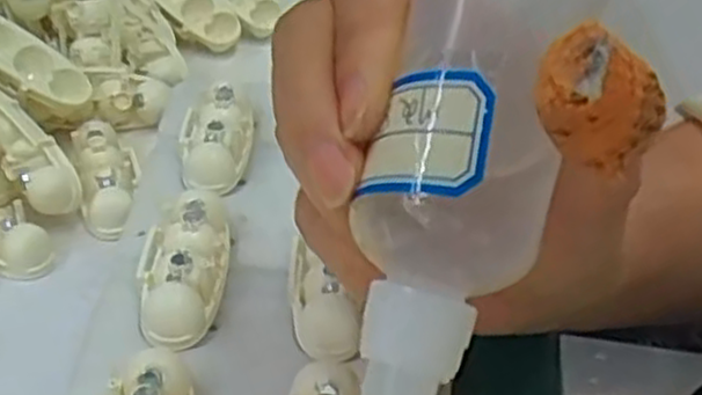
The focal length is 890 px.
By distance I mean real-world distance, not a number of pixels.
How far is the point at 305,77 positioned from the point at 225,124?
0.154m

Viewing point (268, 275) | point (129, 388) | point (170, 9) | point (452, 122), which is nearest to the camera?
point (452, 122)

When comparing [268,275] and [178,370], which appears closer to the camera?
[178,370]

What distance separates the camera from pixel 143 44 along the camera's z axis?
1.282 ft

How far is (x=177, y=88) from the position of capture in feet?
1.213

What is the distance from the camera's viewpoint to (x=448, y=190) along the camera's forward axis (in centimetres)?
16.3

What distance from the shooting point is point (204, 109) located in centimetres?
33.6

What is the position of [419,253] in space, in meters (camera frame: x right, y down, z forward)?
(0.012, 0.010, 0.166)

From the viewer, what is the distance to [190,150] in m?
0.315

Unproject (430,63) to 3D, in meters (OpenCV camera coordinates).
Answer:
(0.015, -0.026, 0.172)

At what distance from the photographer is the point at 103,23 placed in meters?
0.368

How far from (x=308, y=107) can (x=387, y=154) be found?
0.020 metres

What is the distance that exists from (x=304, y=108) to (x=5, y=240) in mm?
164

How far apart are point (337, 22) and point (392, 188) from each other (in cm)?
4.3

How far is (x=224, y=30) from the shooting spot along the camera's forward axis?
16.94 inches

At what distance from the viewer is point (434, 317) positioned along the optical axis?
169 millimetres

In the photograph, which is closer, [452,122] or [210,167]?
[452,122]

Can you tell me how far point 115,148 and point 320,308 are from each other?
5.22 inches

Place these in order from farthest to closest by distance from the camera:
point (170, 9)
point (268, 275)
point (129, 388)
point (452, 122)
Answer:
point (170, 9), point (268, 275), point (129, 388), point (452, 122)

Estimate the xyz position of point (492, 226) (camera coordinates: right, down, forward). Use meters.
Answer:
(0.026, 0.005, 0.168)

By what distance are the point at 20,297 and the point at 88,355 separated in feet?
0.206

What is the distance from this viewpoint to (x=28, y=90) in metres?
0.328

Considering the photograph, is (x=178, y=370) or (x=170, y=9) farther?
(x=170, y=9)
